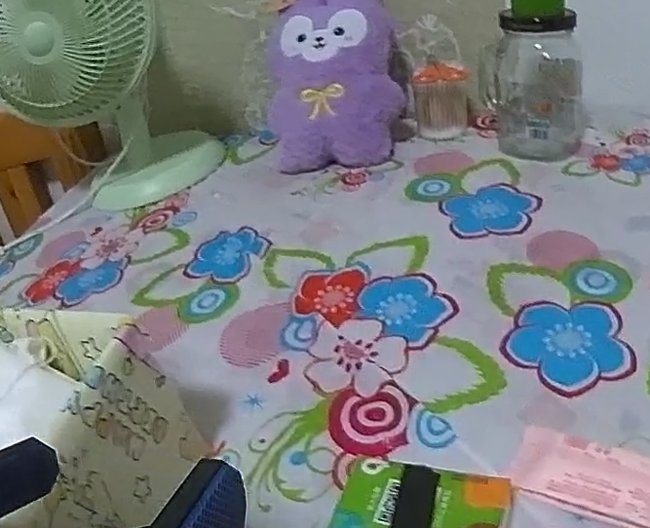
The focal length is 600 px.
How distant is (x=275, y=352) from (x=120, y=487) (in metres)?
0.157

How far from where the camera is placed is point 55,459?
173 mm

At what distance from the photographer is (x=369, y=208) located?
51.8 cm

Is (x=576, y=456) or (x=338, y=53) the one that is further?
(x=338, y=53)

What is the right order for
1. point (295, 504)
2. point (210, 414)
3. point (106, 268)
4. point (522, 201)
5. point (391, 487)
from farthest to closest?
point (106, 268)
point (522, 201)
point (210, 414)
point (295, 504)
point (391, 487)

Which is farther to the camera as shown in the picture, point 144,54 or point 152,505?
point 144,54

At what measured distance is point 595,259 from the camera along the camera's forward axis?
393 mm

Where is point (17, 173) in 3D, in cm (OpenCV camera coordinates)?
(-49.2, -14.3, 85.1)

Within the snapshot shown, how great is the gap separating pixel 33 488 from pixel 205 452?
162 mm

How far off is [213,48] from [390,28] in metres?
0.240

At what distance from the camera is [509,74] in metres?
0.515

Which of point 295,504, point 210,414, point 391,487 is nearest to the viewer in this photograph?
point 391,487

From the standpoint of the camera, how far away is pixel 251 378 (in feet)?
1.201

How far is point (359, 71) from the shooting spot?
57.3cm

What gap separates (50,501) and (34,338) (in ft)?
0.358

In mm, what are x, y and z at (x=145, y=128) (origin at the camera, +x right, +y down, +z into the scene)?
(-213, -156, 667)

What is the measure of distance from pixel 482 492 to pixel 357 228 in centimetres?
29.0

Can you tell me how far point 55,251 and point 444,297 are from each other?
0.422 metres

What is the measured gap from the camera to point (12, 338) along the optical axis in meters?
0.306

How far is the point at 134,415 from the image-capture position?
25.9 centimetres

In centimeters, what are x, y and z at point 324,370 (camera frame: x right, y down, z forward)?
(-0.1, 6.3, 35.6)

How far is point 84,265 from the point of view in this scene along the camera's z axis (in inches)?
21.68

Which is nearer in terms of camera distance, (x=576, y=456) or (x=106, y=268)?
(x=576, y=456)
